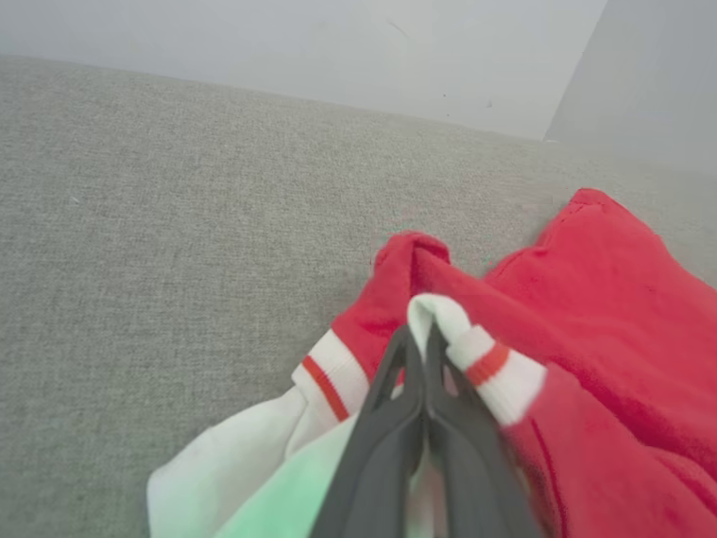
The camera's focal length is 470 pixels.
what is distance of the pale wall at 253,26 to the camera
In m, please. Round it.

Maybe 0.49 m.

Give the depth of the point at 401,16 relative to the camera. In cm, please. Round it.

Depth: 50 cm.

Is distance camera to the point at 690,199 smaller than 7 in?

No

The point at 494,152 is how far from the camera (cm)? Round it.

33 cm.

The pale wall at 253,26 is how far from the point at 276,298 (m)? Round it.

My estimate is 0.40 m.

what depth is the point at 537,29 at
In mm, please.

Estimated at 530 mm.

